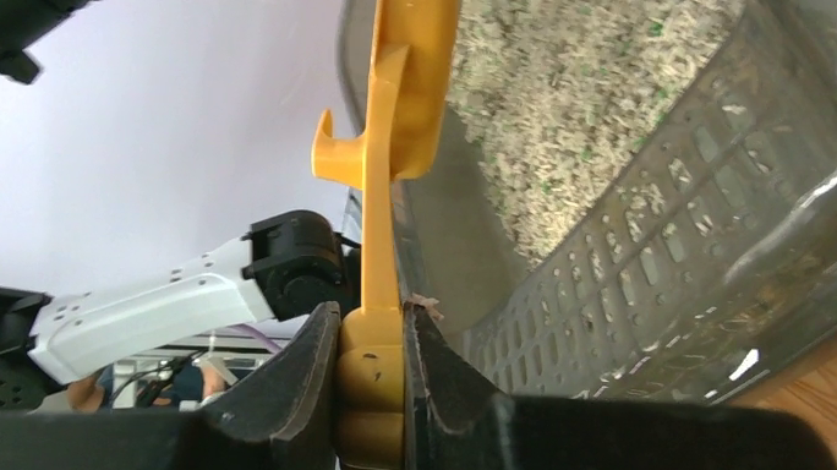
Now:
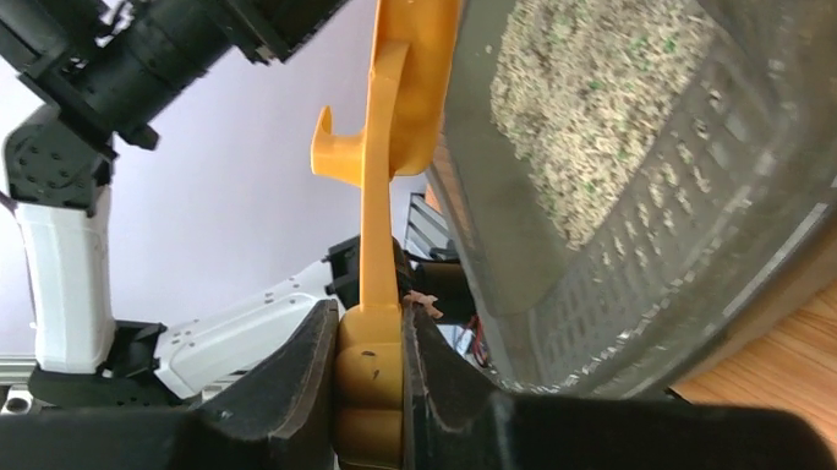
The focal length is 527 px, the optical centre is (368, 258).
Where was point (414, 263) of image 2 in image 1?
[346, 248]
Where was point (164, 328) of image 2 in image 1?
[48, 300]
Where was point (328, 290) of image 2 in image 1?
[245, 273]
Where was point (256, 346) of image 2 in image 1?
[159, 330]
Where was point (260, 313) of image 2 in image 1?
[163, 293]
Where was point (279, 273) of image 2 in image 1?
[205, 241]
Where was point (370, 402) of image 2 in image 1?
moved
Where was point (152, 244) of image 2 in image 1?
[57, 200]
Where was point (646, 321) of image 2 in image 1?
[605, 385]
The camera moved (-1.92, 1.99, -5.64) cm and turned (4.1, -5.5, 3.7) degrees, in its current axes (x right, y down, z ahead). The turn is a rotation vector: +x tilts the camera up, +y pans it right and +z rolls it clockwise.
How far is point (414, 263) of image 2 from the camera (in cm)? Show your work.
Same point in image 1: (346, 248)
Lens distortion: small
Without the rotation = (346, 248) rotated by (-4.1, 5.5, -3.7) degrees = (397, 286)
Parallax in y = 286 - 263 = 23 px
Pixels from centre = 286 - 258 = 28 px
Depth = (focal length * move down - pixels from centre * move ahead) / parallax = (527 * 1.99 - 28 * (-5.64)) / 23 = (1048.73 - (-157.92)) / 23 = 1206.65 / 23 = 52.5 cm
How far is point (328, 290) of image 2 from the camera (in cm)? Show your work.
Same point in image 1: (245, 273)
Lens distortion: small
Without the rotation = (245, 273) rotated by (-4.1, 5.5, -3.7) degrees = (299, 317)
Parallax in x = 299 - 328 = -29 px
Pixels from centre = 299 - 368 = -69 px
Depth = (focal length * move right - pixels from centre * move ahead) / parallax = (527 * (-1.92) - (-69) * (-5.64)) / (-29) = (-1011.84 - 389.16) / (-29) = -1401 / (-29) = 48.3 cm
